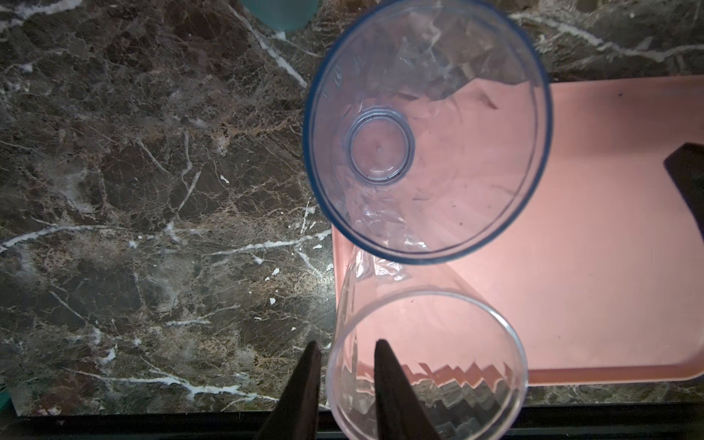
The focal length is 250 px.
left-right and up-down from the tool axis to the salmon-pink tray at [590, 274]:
24.2 cm to the right; 7.0 cm down
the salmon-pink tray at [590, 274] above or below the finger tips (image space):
above
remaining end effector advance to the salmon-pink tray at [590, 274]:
12.5 cm
